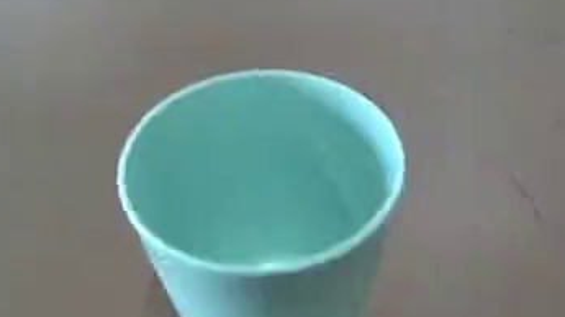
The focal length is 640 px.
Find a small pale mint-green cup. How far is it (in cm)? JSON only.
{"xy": [261, 178], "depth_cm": 22.1}
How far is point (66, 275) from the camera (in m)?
0.239
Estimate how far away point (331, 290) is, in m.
0.164
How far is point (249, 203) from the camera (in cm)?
22.5
